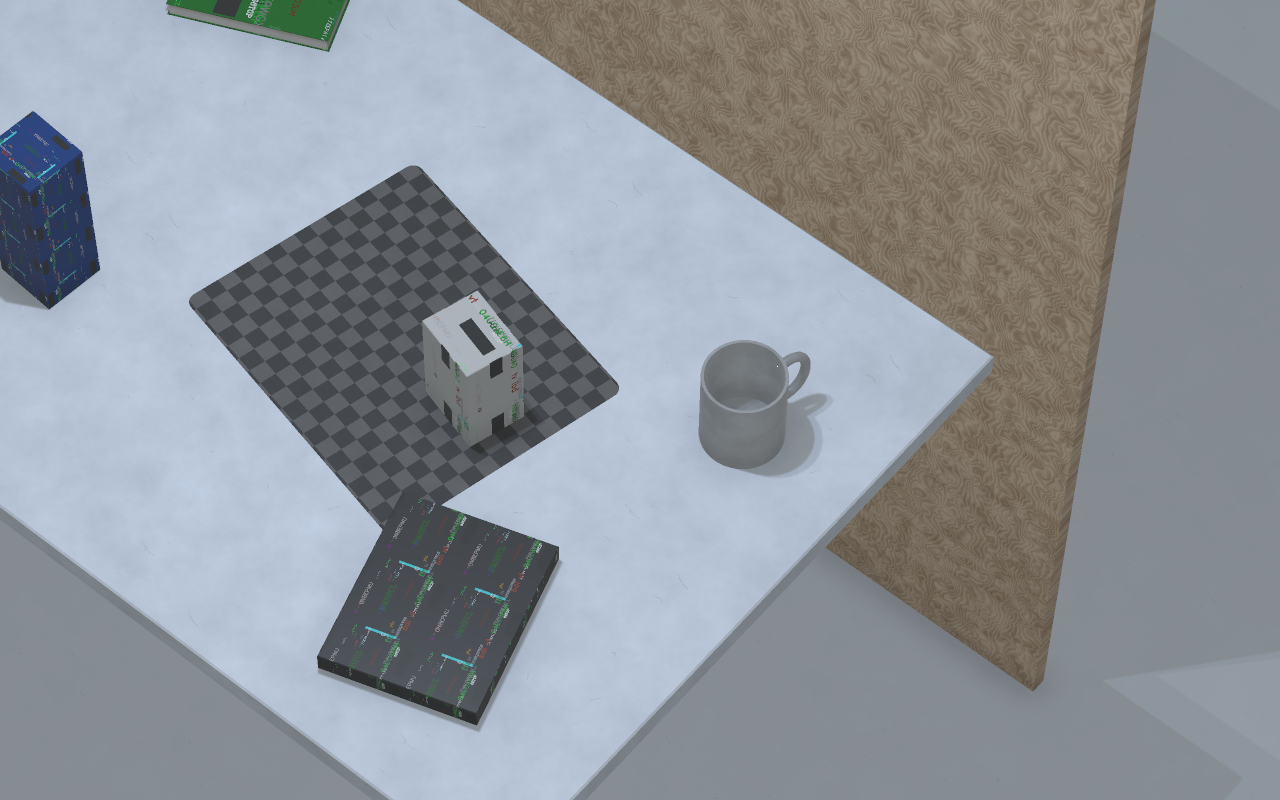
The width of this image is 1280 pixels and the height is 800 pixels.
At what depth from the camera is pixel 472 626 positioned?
427.3 cm

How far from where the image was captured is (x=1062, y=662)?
5.290m

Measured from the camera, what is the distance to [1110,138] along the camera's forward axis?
4.399 m

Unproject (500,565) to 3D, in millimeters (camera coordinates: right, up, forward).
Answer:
(-131, -156, 4310)

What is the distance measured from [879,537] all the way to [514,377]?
1002 millimetres

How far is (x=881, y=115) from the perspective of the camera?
4.649m

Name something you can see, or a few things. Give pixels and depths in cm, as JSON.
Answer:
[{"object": "box", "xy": [438, 608], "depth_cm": 428.3}]

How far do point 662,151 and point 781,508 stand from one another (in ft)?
1.438

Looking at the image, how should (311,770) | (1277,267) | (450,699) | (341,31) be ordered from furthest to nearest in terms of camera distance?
(1277,267), (311,770), (341,31), (450,699)

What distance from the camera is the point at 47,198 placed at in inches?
171.78

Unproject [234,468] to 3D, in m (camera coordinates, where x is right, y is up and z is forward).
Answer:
(-0.389, -0.066, 4.394)

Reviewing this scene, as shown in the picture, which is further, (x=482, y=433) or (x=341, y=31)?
(x=341, y=31)

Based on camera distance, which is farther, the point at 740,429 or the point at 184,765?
the point at 184,765

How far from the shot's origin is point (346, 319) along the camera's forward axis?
4491 mm

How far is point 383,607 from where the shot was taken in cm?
428.3

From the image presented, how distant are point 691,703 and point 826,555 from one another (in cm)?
25.6

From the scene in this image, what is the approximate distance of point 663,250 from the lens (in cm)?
454.1

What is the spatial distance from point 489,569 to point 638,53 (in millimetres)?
801
